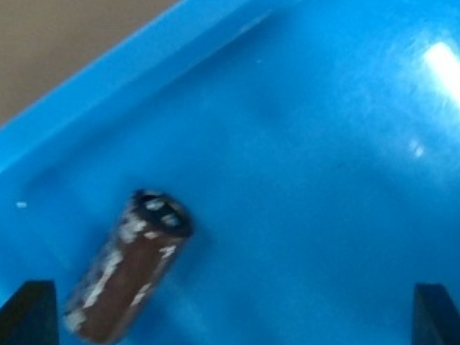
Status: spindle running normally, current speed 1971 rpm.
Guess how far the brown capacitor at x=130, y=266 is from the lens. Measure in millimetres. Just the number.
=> 236
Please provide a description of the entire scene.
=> A brown cylinder with pale, patchy markings rests in what appears to be a shiny blue tray with a raised edge. Bright light reflects off the blue surface at the upper right, and a brownish area lies beyond the edge at the upper left. Two dark shapes, probably the tips of a gripper, are visible at the lower corners.
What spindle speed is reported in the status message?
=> 1971 rpm
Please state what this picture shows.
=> The picture shows a dark brown cylindrical object with whitish markings lying on a glossy blue surface.
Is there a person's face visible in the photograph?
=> No, no face is visible.
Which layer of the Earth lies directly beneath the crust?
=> The mantle lies directly beneath the Earth's crust.
